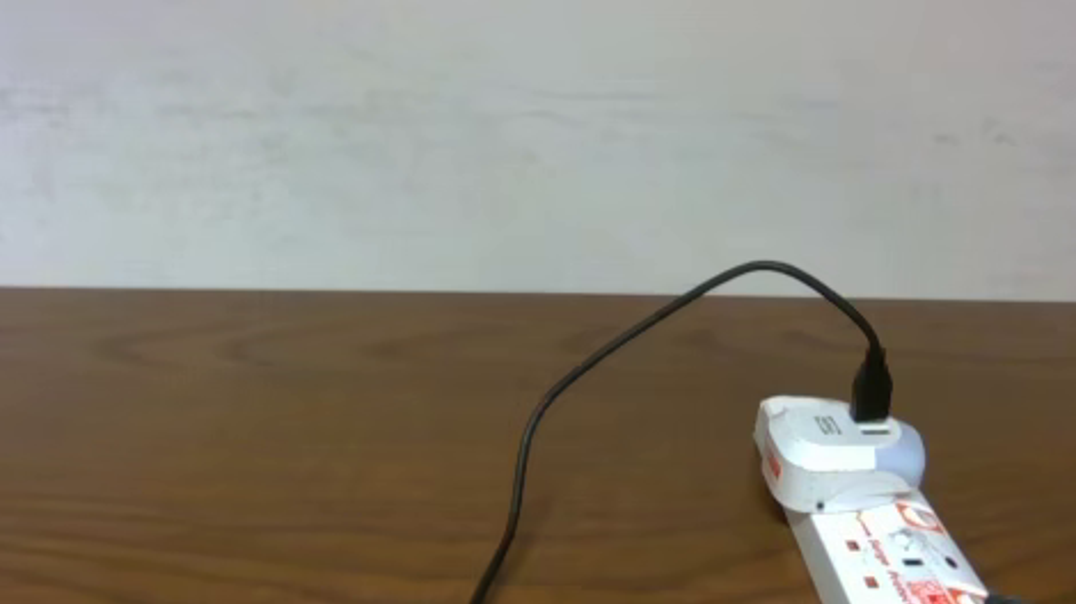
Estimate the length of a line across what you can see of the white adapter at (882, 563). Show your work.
Actual span ≈ 6.2 cm
Edge pixels: (817, 592), (947, 536)
Span in pixels = √((947 − 817)² + (592 − 536)²) = 142 px
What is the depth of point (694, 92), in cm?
53.9
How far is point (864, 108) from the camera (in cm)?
54.5
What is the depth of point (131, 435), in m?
0.43
